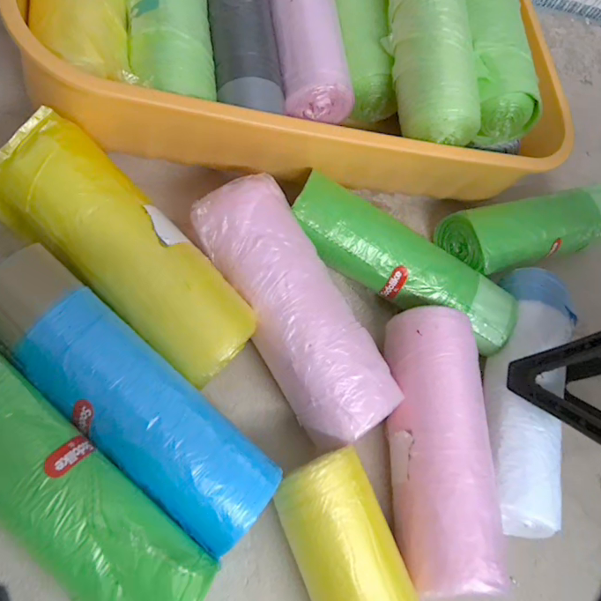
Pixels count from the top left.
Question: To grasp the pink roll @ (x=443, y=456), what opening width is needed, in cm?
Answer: 5.1 cm

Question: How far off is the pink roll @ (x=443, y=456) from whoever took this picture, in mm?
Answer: 290 mm

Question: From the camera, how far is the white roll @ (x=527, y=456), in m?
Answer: 0.321 m

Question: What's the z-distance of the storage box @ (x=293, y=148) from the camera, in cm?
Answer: 31.5 cm

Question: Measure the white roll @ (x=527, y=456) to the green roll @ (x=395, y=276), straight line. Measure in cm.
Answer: 11.6 cm

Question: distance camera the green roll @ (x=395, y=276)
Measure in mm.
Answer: 333 mm

